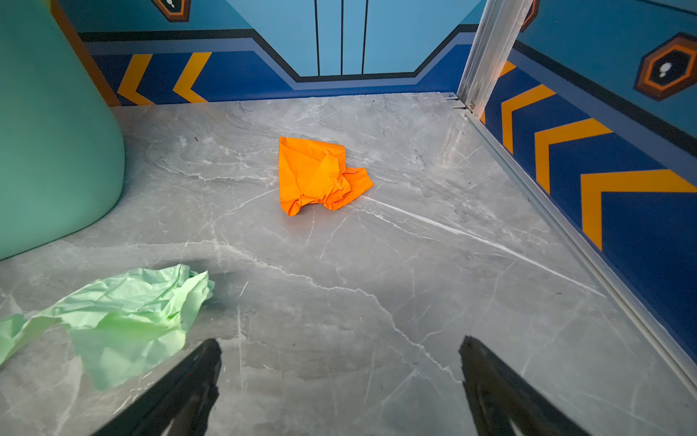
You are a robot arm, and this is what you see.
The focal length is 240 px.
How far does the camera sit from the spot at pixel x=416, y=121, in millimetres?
344 millimetres.
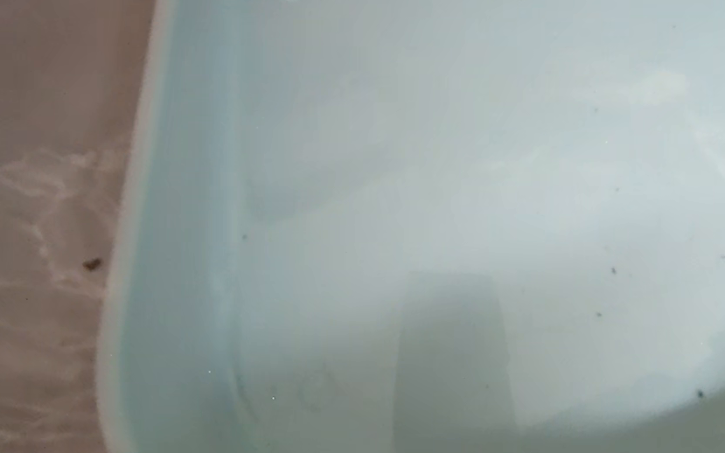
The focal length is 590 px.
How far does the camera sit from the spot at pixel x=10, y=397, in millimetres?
116 millimetres.
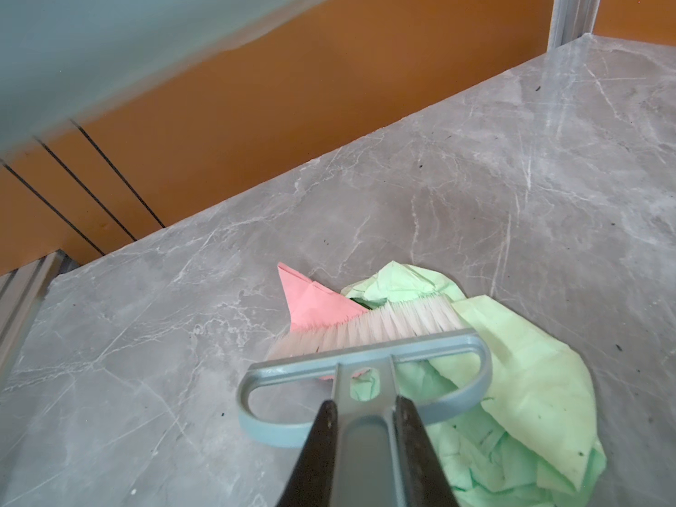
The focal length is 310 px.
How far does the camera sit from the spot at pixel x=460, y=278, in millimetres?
196 millimetres.
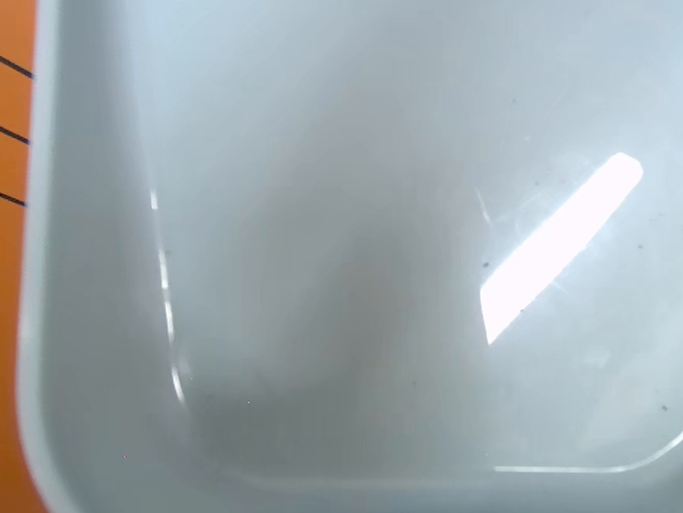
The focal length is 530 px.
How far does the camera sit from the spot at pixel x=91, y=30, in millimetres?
100 millimetres.
